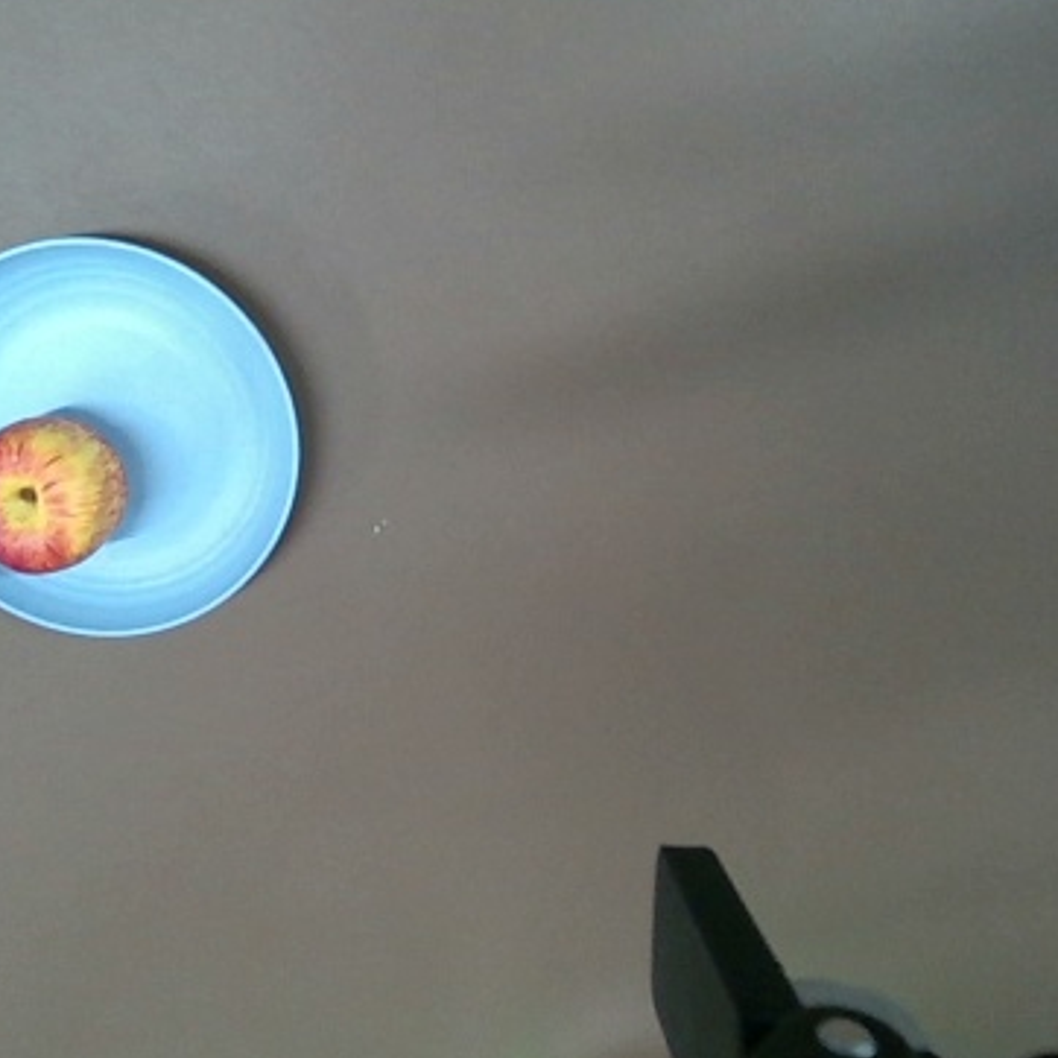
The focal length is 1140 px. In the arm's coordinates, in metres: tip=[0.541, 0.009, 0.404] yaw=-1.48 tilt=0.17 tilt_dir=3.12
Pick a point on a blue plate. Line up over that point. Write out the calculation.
Blue plate: at (103, 331)
Going straight down, the gripper lands at: (390, 394)
Gap right in the image ≈ -0.139 m
Gap up in the image ≈ 0.034 m
Image right, in the arm's axes = (cos(yaw), sin(yaw)) = (cos(-1.48), sin(-1.48)) = (0.091, -0.996)
Image up, in the arm's axes = (-sin(yaw), cos(yaw)) = (0.996, 0.091)
Move = gap right * image right + gap up * image up = -0.139 * (0.091, -0.996) + 0.034 * (0.996, 0.091) = (0.021, 0.142) m
Goal = tip + move = (0.541, 0.009) + (0.021, 0.142) = (0.562, 0.151) m
Length of the move = sqrt(0.021^2 + 0.142^2) = 0.144 m
Lined up already (within 0.02 m)? 0.144 >= 0.02, so no
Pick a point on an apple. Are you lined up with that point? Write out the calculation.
Apple: at (45, 486)
Going straight down, the gripper lands at: (390, 394)
Gap right in the image ≈ -0.155 m
Gap up in the image ≈ -0.029 m
Image right, in the arm's axes = (cos(yaw), sin(yaw)) = (cos(-1.48), sin(-1.48)) = (0.091, -0.996)
Image up, in the arm's axes = (-sin(yaw), cos(yaw)) = (0.996, 0.091)
Move = gap right * image right + gap up * image up = -0.155 * (0.091, -0.996) + (-0.029) * (0.996, 0.091) = (-0.043, 0.152) m
Goal = tip + move = (0.541, 0.009) + (-0.043, 0.152) = (0.498, 0.161) m
Length of the move = sqrt((-0.043)^2 + 0.152^2) = 0.158 m
Lined up (within 0.02 m)? 0.158 >= 0.02, so no
